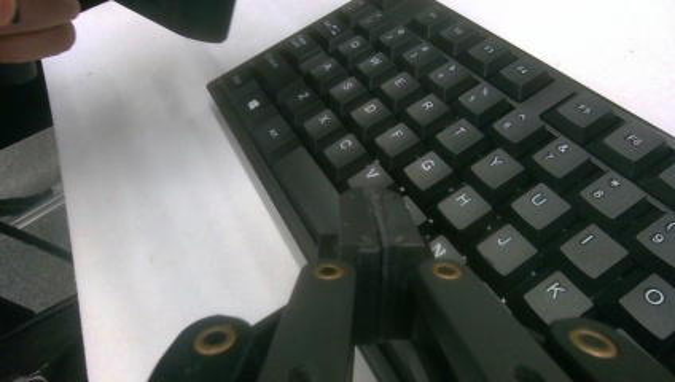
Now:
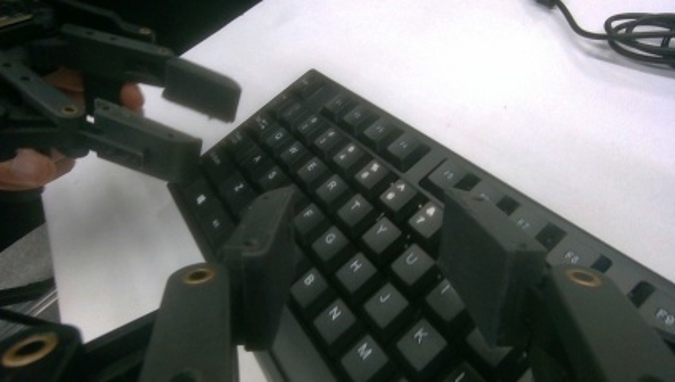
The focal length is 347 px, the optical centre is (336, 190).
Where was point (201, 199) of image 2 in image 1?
[253, 105]
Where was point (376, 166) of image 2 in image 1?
[486, 90]
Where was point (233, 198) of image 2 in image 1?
[295, 107]
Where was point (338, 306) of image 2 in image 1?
[441, 243]
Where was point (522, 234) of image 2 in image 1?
on the gripper
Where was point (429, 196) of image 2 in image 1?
[554, 133]
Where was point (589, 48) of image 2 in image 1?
out of view
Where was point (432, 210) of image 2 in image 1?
[564, 147]
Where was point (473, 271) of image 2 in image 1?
on the gripper
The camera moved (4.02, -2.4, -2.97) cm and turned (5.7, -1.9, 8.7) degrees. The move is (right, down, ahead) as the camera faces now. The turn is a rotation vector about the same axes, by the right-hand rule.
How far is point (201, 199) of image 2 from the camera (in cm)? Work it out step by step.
Match in image 1: (253, 105)
Lens distortion: small
With the camera's turn undone = (253, 105) rotated by (-5.7, 1.9, -8.7) degrees = (257, 153)
Shift in x = 257 − 201 = 56 px
Pixels from centre = 257 − 336 = -79 px
Depth = (focal length × move right − pixels from centre × move ahead) / shift = (347 × 4.02 − (-79) × (-2.97)) / 56 = (1394.94 − 234.63) / 56 = 1160.31 / 56 = 20.7 cm
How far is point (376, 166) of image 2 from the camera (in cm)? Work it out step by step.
Match in image 1: (486, 90)
Lens distortion: small
With the camera's turn undone = (486, 90) rotated by (-5.7, 1.9, -8.7) degrees = (481, 103)
Shift in x = 481 − 376 = 105 px
Pixels from centre = 481 − 336 = 145 px
Depth = (focal length × move right − pixels from centre × move ahead) / shift = (347 × 4.02 − 145 × (-2.97)) / 105 = (1394.94 − (-430.65)) / 105 = 1825.59 / 105 = 17.4 cm
